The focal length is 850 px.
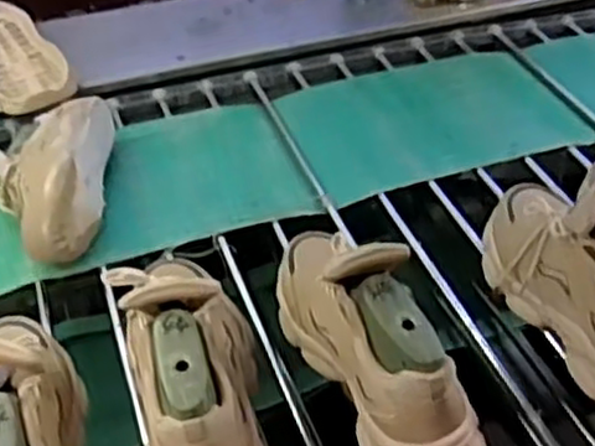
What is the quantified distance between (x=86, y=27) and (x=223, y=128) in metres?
0.358

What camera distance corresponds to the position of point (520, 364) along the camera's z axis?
1282 millimetres

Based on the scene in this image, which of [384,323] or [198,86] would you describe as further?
[198,86]

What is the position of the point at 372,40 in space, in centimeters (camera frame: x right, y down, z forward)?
(12.6, -29.4, 139.5)

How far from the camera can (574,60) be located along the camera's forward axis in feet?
4.550

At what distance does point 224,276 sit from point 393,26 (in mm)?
614

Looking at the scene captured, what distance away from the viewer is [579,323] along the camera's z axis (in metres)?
0.799

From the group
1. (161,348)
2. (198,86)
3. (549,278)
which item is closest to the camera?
(161,348)

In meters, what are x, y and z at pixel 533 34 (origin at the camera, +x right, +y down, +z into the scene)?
(0.408, -0.321, 1.448)

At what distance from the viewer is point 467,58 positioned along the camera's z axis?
1383mm

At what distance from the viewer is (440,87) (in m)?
1.312

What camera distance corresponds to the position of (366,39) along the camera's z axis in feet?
4.593

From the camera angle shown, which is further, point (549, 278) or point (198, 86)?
point (198, 86)

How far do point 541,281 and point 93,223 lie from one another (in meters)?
0.512

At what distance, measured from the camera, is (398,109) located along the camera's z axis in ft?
4.121

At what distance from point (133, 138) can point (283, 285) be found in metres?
0.428

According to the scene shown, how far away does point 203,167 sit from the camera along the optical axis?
45.37 inches

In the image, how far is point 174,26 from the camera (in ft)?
4.672

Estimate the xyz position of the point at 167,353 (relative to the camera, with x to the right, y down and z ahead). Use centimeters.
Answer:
(-10.3, 10.7, 69.2)

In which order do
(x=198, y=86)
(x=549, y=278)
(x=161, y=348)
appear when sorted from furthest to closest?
1. (x=198, y=86)
2. (x=549, y=278)
3. (x=161, y=348)

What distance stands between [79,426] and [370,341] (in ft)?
0.935

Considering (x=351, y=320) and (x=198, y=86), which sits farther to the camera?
(x=198, y=86)

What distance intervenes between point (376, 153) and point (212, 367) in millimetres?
523
